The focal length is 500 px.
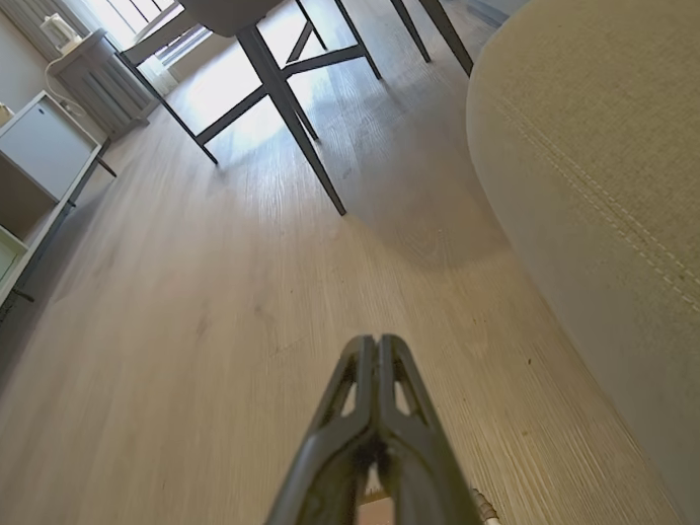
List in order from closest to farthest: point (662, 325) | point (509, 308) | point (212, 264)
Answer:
point (662, 325), point (509, 308), point (212, 264)

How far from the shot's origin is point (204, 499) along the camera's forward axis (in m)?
0.778

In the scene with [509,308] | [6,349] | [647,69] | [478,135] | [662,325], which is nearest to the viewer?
[662,325]

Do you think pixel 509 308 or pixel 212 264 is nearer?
pixel 509 308

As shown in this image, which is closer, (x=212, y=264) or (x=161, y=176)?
(x=212, y=264)

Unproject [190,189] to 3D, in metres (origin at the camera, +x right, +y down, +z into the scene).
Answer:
(-0.583, -0.271, 1.860)

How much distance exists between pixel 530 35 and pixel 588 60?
93 millimetres

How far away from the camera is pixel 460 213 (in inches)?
34.47

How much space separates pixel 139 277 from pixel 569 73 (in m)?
1.492

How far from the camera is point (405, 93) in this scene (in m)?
1.335

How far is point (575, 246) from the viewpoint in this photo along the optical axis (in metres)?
0.308

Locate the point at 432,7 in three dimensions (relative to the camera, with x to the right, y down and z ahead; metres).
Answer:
(0.160, -0.494, 0.956)

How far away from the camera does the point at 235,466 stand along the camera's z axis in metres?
0.783

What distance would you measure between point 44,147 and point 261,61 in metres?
1.777

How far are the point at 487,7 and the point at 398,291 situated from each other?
2.524 ft

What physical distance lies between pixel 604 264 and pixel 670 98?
94mm

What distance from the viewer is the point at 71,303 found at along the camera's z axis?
1.785m

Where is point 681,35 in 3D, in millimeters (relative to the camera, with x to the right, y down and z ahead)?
(188, -129, 271)

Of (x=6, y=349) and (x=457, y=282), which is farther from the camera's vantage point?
(x=6, y=349)

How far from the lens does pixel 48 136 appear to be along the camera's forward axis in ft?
7.753

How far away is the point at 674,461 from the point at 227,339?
885 millimetres

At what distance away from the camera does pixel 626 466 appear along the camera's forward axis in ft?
1.539

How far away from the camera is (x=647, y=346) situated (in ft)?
0.831
